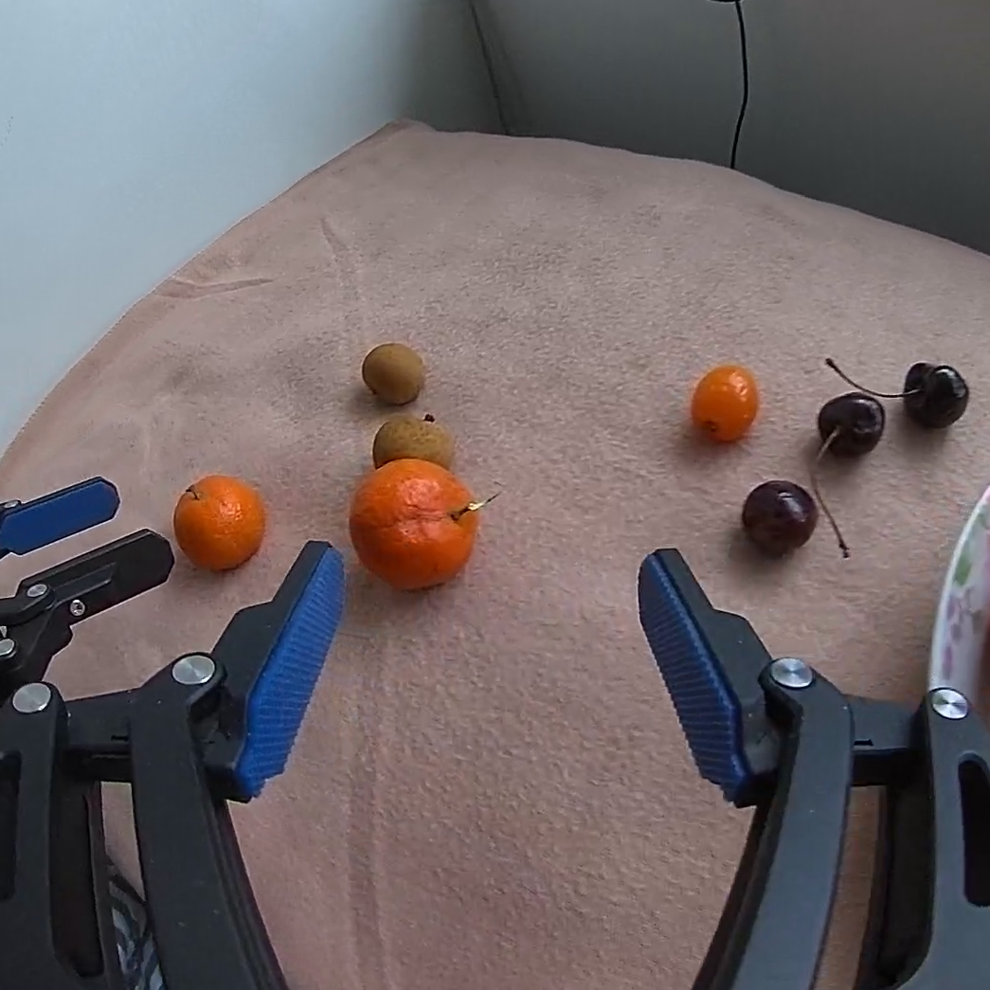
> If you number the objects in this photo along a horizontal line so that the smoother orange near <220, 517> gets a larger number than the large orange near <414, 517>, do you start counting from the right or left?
right
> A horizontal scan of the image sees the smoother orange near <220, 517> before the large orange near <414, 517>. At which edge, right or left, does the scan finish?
right
